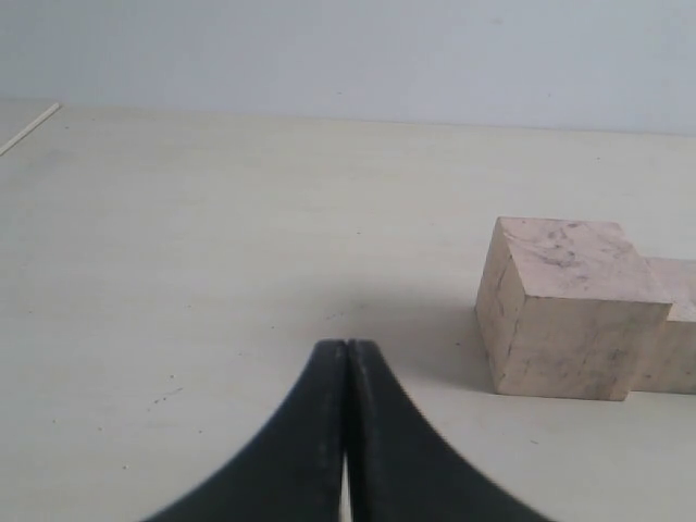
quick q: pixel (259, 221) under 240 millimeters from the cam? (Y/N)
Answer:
N
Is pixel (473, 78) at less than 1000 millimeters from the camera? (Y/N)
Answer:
Y
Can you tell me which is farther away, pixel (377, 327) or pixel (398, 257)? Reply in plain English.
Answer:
Ranking pixel (377, 327) and pixel (398, 257) by depth, the farther comes out as pixel (398, 257).
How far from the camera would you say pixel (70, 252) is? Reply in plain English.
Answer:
The z-distance from the camera to pixel (70, 252) is 436 millimeters.
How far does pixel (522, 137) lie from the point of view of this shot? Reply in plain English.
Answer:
From the viewpoint of this photo, pixel (522, 137) is 641 millimeters away.
